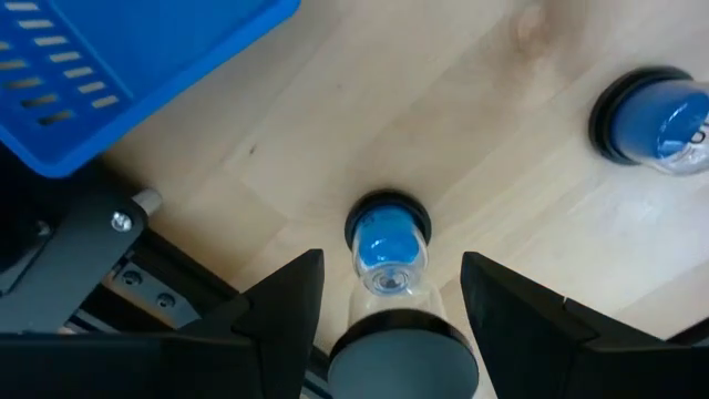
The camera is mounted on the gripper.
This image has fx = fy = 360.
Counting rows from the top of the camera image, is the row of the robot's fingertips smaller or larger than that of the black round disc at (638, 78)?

Larger

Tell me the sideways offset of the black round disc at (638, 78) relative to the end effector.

Right 118 millimeters

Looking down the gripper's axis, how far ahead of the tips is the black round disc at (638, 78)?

Approximately 75 millimeters

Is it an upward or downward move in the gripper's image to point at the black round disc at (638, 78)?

Up

